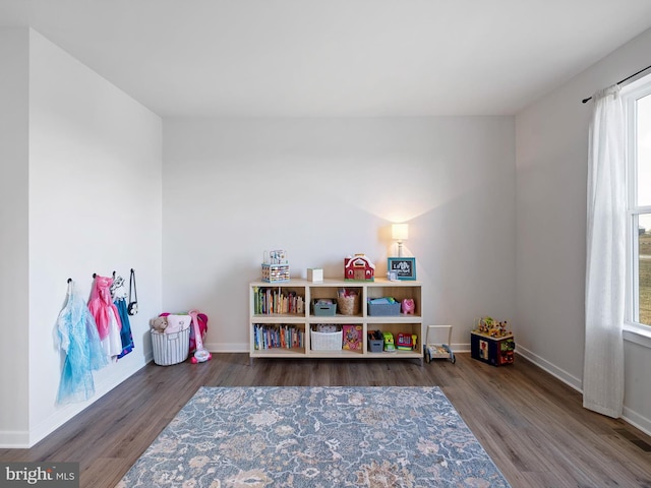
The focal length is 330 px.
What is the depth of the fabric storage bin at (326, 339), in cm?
337.1
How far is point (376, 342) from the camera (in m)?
3.371
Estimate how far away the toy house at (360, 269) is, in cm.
345.5
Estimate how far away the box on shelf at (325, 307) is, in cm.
339.6
